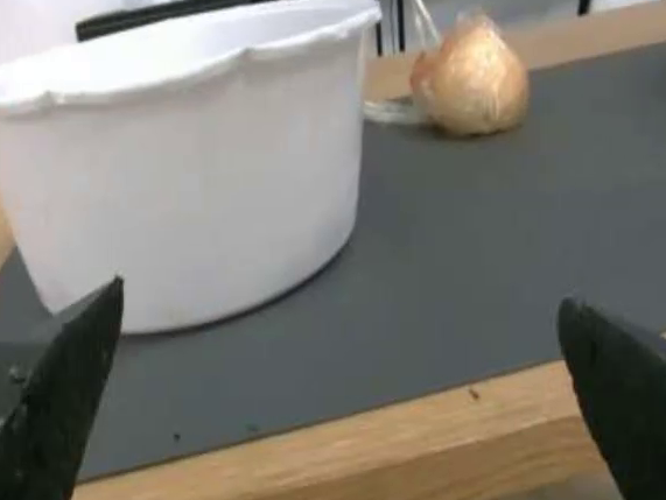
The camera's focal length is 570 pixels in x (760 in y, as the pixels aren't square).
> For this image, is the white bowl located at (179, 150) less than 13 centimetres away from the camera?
no
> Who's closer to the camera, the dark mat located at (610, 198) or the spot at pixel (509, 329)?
Pretty sure it's the spot at pixel (509, 329).
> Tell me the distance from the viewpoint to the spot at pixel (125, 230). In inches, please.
Roughly 9.2 inches.
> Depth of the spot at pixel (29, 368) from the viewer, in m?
Approximately 0.089 metres.
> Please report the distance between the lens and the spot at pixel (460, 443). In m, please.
Looks like 0.191 metres.
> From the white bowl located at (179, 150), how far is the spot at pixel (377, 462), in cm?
It comes to 11.7 centimetres.
